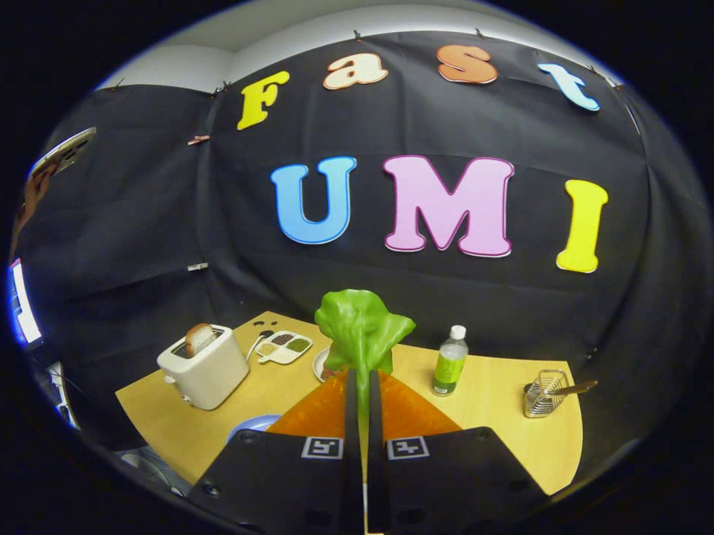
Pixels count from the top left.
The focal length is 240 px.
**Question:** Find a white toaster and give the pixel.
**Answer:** (204, 366)

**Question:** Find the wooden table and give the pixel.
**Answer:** (502, 423)

